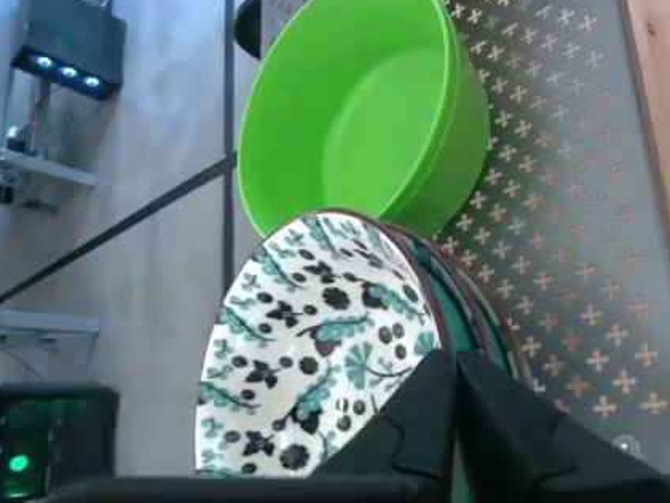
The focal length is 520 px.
left or right of the gripper, the green bowl seen at (364, 142)?
left
Is the target, the patterned bowl seen at (329, 328), left or right of where the fingers are?
left
How much up or down, in end-effector terms, separates the jaws' aim from the green bowl seen at (364, 142) in cm?
3.5 cm up
How far to go forward till I'm level with the green bowl seen at (364, 142) in cm?
16.9 cm
Say the depth of the patterned bowl seen at (329, 328). [cm]
19.0 cm
